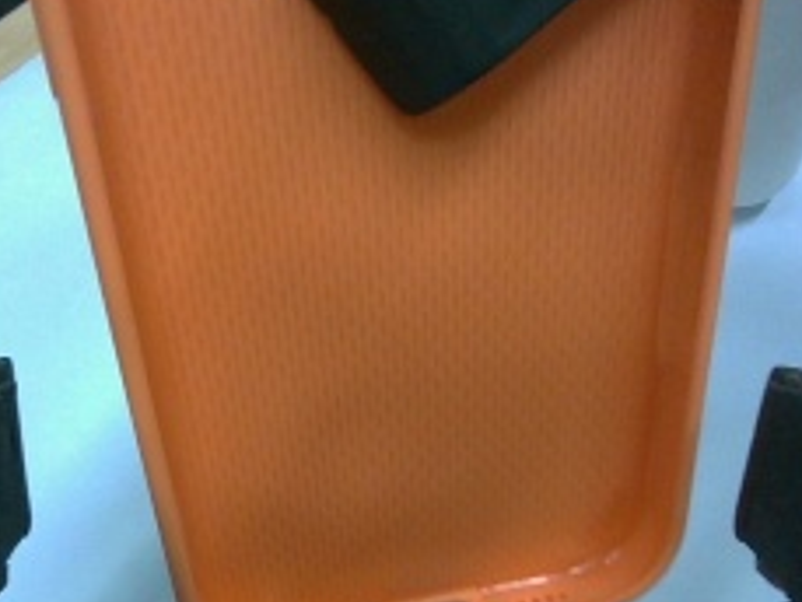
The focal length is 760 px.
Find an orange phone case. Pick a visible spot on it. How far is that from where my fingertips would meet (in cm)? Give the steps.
Where the fingertips would meet: at (376, 418), depth ~ 11.4 cm
Orange phone case: at (411, 288), depth ~ 8.5 cm
Forward = object depth - fingertip depth = 8.5 - 11.4 = -2.9 cm
Right of the fingertips ~ 0.2 cm
Down from the fingertips ~ -1.6 cm
Total distance = sqrt(forward**2 + right**2 + down**2) = sqrt((-2.9)**2 + 0.2**2 + (-1.6)**2) = 3.3 cm
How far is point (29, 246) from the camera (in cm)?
31.2
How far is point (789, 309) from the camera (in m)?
0.233
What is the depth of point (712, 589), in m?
0.188
